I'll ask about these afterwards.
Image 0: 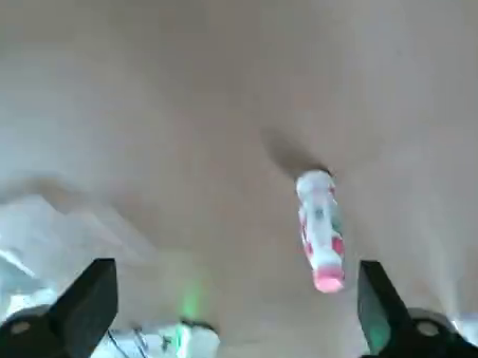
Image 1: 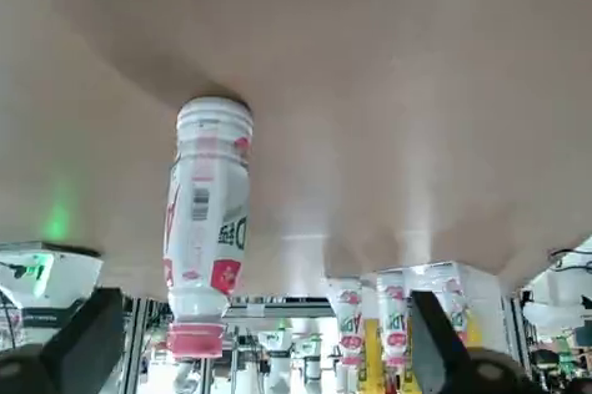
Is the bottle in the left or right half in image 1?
left
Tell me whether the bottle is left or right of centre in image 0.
right
